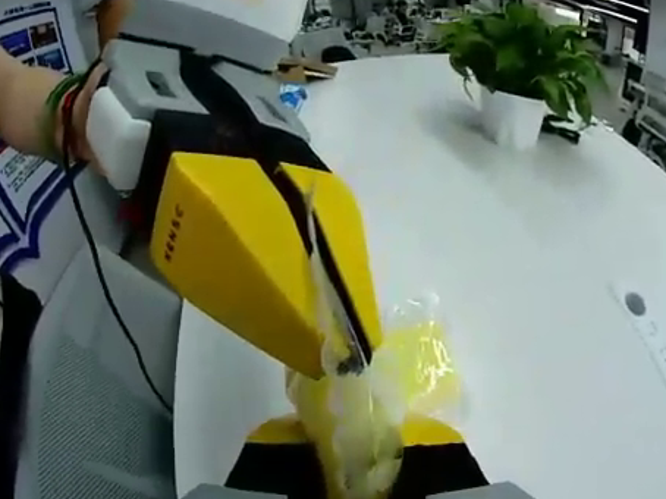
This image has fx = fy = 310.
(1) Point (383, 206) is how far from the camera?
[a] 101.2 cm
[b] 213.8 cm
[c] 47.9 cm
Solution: [c]
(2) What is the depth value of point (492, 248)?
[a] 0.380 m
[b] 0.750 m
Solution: [a]
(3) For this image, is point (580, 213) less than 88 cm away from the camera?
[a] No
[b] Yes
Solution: [b]
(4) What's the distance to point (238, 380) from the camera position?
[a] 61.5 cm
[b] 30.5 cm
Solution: [b]
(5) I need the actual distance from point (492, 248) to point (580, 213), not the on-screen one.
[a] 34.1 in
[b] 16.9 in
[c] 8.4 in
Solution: [c]
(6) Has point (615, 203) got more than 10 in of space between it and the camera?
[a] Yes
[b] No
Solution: [a]
